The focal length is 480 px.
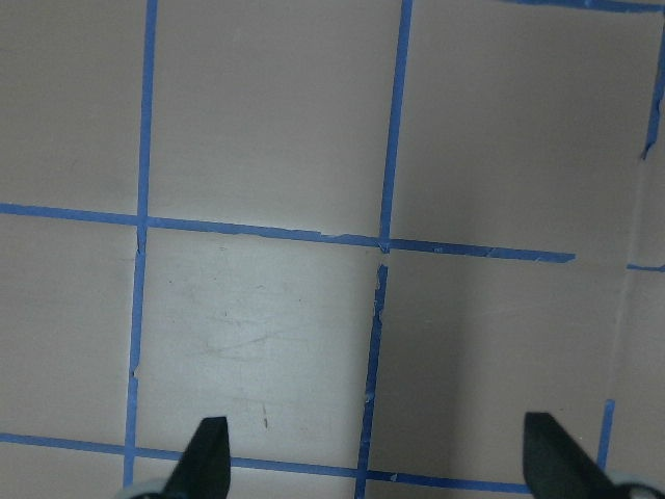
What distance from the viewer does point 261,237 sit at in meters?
0.477

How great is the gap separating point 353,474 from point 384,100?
14.86 inches

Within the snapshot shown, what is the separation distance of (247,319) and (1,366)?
26.2cm

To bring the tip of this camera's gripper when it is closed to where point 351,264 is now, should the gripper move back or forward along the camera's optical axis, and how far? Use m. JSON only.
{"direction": "forward", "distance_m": 0.317}

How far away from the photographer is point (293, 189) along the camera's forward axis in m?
0.471

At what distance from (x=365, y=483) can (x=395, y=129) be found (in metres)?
0.360

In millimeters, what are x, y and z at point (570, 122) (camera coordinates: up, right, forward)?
(124, 225, 459)

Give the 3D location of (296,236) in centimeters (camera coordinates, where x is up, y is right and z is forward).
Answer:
(1.5, -3.8, 47.5)

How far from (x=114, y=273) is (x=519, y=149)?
0.416 metres

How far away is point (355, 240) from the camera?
47.4 cm

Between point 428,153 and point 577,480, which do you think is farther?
point 428,153

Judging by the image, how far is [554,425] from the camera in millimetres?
133

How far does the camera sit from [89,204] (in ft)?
1.566

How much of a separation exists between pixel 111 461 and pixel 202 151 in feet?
1.098

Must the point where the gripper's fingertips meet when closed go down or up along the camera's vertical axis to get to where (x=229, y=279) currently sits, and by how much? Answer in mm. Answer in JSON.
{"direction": "up", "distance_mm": 30}

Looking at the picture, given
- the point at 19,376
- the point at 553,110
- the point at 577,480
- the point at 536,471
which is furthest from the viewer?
the point at 19,376

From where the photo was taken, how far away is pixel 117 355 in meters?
0.491

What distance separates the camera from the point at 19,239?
0.482 m

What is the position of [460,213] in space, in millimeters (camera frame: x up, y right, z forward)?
(37, 122, 470)

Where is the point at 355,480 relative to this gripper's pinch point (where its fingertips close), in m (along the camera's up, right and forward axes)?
(-0.179, 0.009, 0.337)

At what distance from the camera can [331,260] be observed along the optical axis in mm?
477

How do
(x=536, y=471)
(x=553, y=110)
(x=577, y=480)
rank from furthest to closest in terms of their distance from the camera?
1. (x=553, y=110)
2. (x=536, y=471)
3. (x=577, y=480)

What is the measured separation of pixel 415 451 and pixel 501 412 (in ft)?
0.316

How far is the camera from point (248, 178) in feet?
1.546

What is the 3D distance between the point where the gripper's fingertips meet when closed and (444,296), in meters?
0.332

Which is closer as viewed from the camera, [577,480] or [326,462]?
[577,480]
